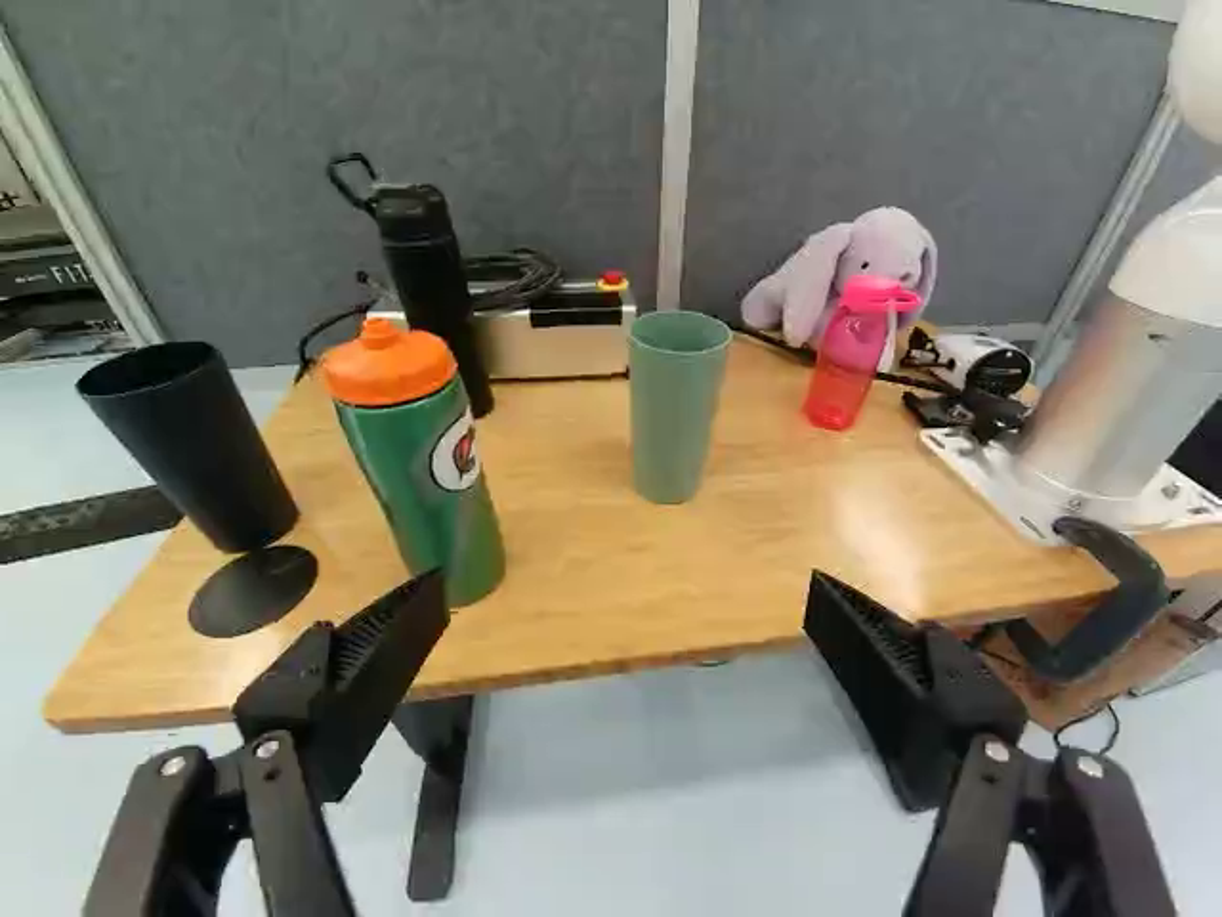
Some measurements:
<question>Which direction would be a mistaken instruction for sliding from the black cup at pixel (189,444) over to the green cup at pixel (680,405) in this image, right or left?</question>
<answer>left</answer>
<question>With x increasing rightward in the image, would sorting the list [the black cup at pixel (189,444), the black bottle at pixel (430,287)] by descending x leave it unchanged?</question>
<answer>no</answer>
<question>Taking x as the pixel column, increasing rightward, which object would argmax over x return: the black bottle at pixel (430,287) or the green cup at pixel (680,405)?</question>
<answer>the green cup</answer>
